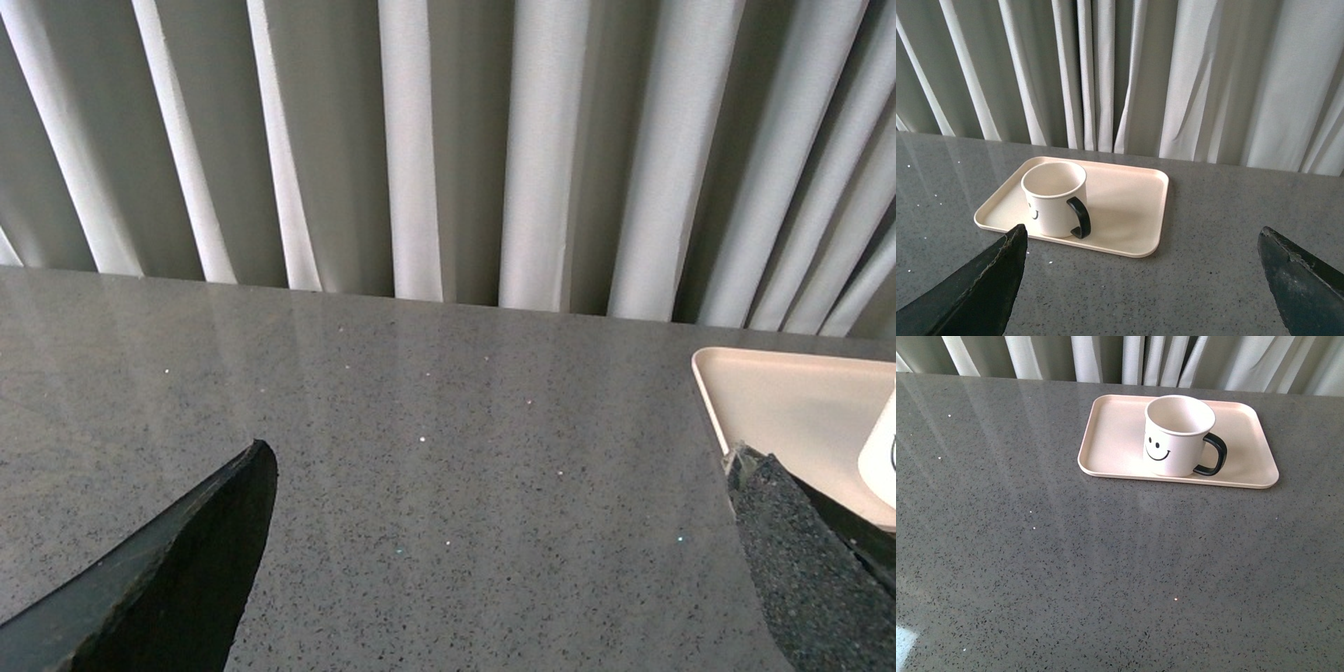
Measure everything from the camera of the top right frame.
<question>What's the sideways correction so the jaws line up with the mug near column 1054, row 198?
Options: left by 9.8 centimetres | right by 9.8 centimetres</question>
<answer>left by 9.8 centimetres</answer>
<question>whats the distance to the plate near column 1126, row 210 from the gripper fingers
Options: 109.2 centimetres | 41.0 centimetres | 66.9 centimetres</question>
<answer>41.0 centimetres</answer>
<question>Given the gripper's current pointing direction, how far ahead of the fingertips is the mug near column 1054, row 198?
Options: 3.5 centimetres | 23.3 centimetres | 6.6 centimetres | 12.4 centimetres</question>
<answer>23.3 centimetres</answer>
